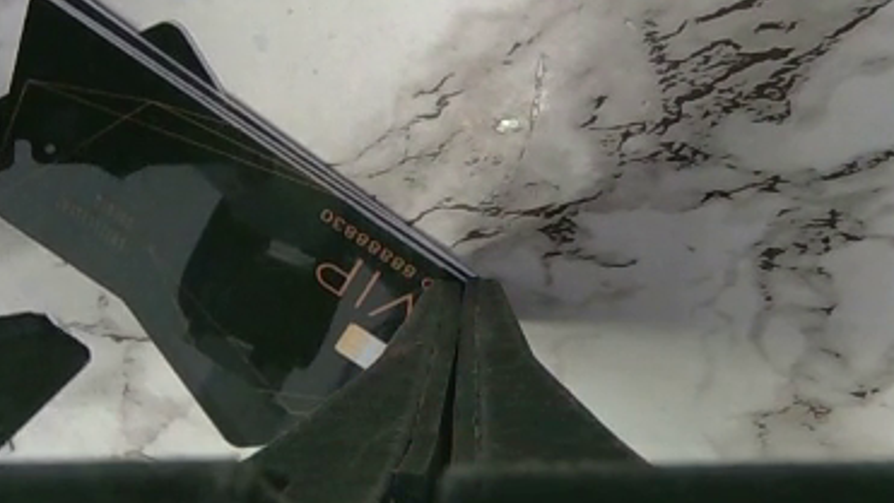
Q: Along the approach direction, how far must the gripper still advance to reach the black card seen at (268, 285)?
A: Roughly 12mm
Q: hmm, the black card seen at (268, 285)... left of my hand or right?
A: Left
